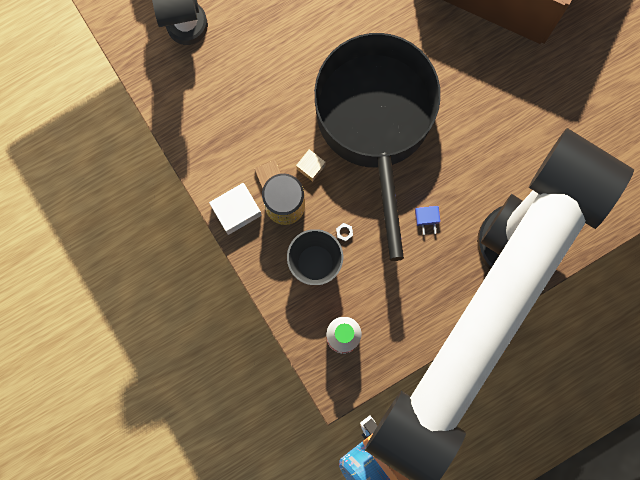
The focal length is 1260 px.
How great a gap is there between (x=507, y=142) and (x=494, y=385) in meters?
0.723

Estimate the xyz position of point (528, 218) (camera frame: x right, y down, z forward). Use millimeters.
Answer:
(269, -28, 1623)

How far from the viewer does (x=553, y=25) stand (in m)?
2.014

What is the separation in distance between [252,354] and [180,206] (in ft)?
1.153

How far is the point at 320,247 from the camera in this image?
207.1cm

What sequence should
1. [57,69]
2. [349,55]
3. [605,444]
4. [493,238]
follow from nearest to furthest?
[493,238] → [349,55] → [605,444] → [57,69]

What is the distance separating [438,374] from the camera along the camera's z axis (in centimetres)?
163.5

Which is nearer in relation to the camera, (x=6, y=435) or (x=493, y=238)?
(x=493, y=238)

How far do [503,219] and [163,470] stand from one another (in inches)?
41.39

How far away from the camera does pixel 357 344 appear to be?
6.441ft

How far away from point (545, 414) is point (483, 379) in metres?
1.047

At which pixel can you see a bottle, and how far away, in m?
[343, 335], 1.927 m

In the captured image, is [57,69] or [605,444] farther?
[57,69]

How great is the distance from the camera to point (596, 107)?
2102 millimetres

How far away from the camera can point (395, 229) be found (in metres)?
1.940

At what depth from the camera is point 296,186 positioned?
1.964 metres

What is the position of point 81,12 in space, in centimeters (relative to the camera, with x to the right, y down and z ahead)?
(-40.2, -38.3, 212.3)

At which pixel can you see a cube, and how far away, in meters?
[310,165], 2.056 meters

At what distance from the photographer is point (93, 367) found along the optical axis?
104.33 inches
